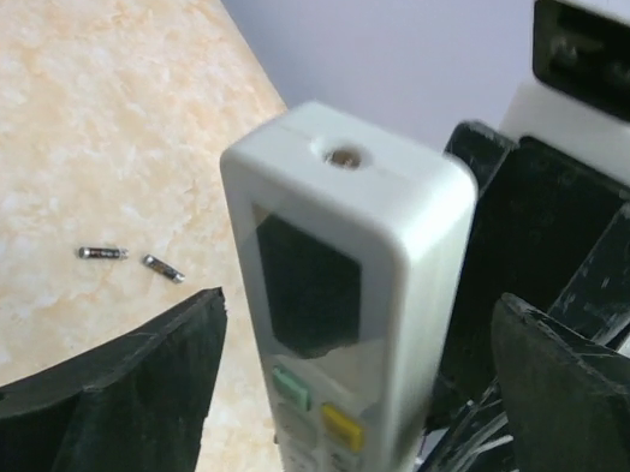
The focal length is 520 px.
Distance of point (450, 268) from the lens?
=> Point (450, 268) sits about 8.4 cm away.
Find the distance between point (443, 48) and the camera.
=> I'd estimate 76.1 cm.
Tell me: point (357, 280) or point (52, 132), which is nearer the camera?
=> It's point (357, 280).
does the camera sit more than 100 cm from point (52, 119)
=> No.
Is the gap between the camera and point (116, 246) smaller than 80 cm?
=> Yes.
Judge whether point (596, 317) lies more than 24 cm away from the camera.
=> No.
